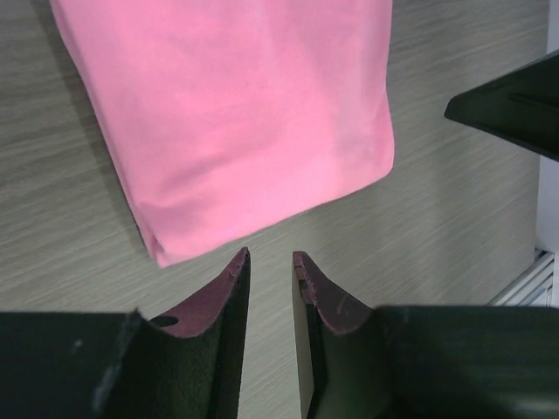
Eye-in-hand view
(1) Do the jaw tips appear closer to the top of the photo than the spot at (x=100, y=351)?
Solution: Yes.
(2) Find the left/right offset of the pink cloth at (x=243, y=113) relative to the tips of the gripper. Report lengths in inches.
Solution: It's 0.8 inches left.
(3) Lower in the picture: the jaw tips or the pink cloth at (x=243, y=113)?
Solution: The jaw tips are lower in the picture.
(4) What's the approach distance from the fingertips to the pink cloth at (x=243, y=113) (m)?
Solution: Still 0.123 meters.
